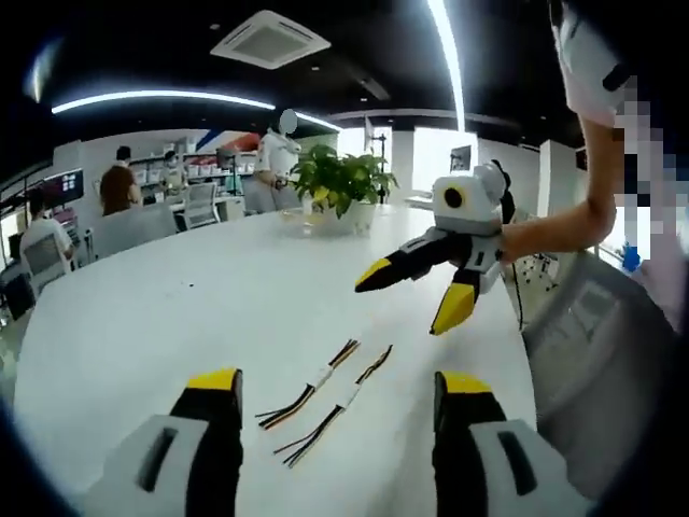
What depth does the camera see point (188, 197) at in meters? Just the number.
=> 2.44
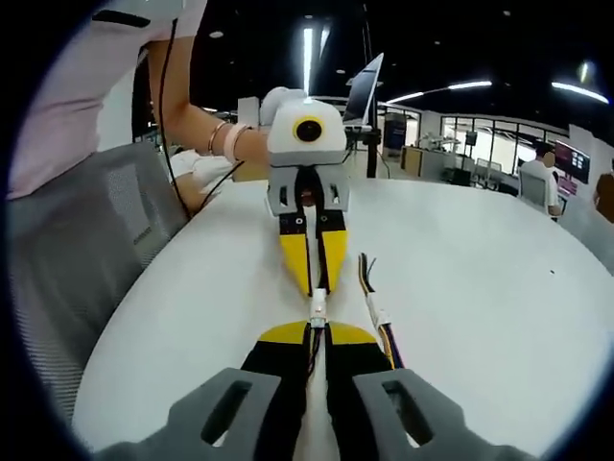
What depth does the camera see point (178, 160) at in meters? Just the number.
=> 0.74
